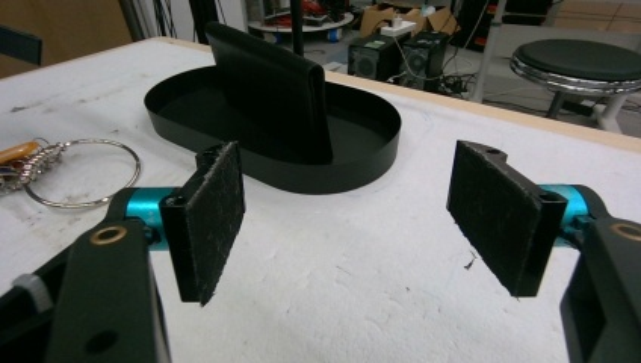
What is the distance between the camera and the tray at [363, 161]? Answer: 25.8 cm
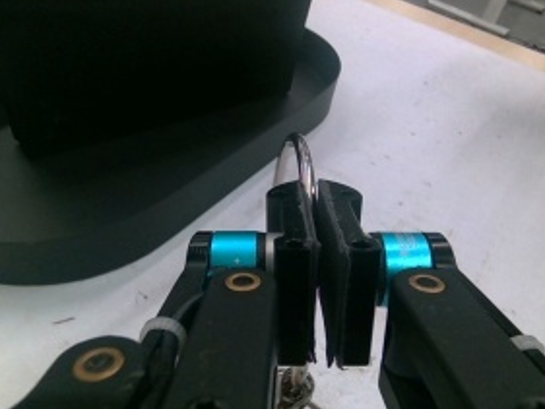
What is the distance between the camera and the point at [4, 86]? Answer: 19.9 cm
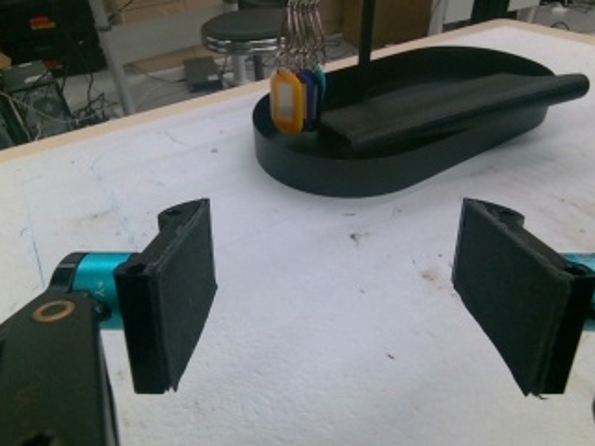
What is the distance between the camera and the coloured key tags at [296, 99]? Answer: 29.9 cm
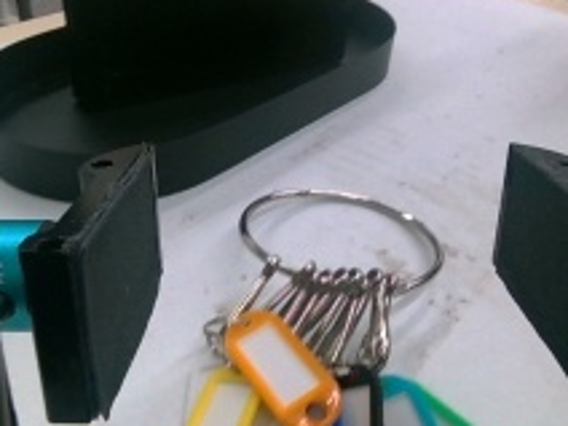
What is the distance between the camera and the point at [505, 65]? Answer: 43.5 cm
